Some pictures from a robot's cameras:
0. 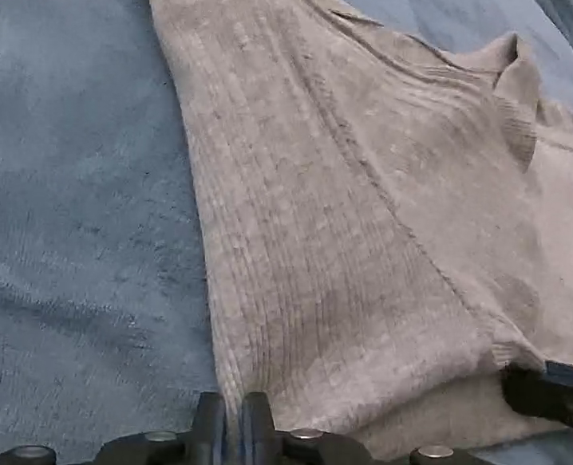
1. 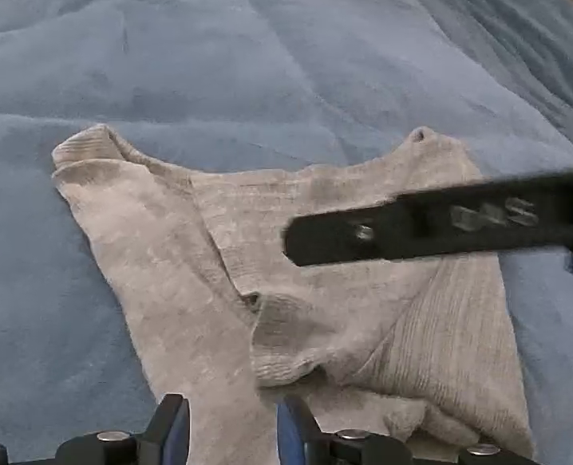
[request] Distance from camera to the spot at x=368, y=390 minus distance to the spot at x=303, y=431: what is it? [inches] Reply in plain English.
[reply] Depth-wise, the spot at x=368, y=390 exceeds the spot at x=303, y=431 by 6.0 in.
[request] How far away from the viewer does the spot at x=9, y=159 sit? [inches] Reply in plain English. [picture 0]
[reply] The spot at x=9, y=159 is at a depth of 6.2 in.
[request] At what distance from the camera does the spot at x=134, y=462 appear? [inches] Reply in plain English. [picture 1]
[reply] Looking through the camera, the spot at x=134, y=462 is about 3.7 in away.
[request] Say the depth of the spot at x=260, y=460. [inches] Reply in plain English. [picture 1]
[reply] As far as I can tell, the spot at x=260, y=460 is 9.3 in from the camera.
